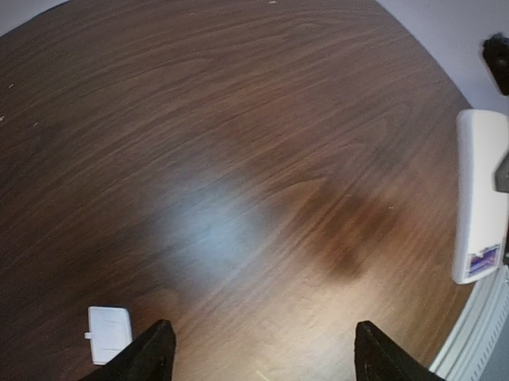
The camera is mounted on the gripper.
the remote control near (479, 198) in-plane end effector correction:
Right 152 mm / up 26 mm
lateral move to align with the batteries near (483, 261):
Right 175 mm
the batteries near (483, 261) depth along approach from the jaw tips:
63 mm
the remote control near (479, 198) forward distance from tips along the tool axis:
71 mm
